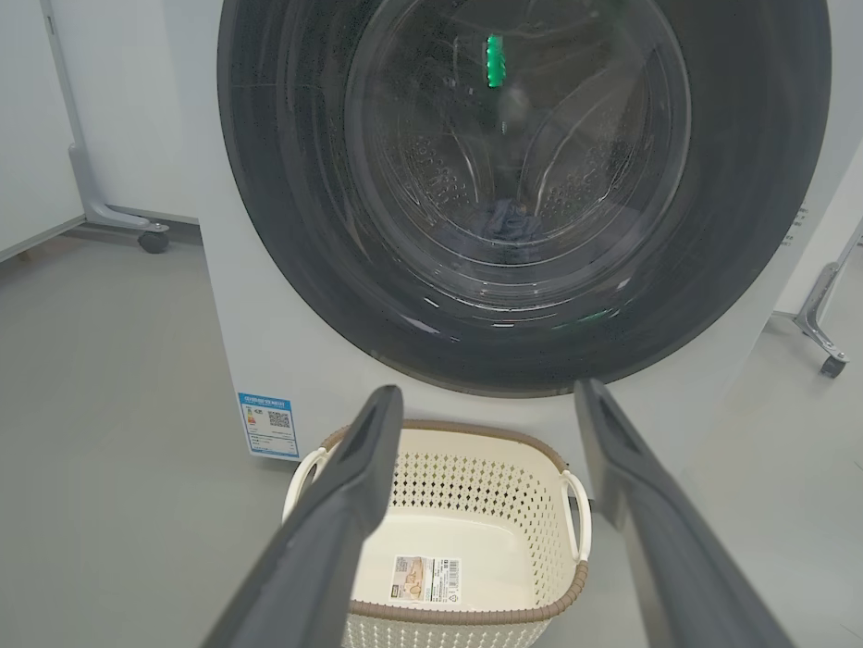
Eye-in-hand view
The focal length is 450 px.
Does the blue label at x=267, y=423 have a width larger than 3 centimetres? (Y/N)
Y.
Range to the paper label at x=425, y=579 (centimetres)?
53.3 centimetres.
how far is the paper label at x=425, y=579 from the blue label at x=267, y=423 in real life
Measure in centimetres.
27.1 centimetres.
